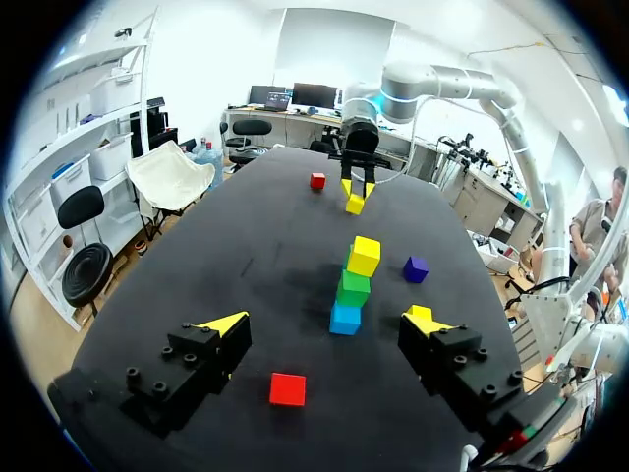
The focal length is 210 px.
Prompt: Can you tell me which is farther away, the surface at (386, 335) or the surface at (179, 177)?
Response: surface at (179, 177)

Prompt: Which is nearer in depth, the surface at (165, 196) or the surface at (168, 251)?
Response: surface at (168, 251)

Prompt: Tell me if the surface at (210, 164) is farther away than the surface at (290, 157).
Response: yes

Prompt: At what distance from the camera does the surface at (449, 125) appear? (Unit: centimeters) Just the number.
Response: 227.8

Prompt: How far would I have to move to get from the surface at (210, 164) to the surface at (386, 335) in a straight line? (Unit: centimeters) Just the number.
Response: 147.2

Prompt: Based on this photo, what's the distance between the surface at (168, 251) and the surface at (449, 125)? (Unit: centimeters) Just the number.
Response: 336.5

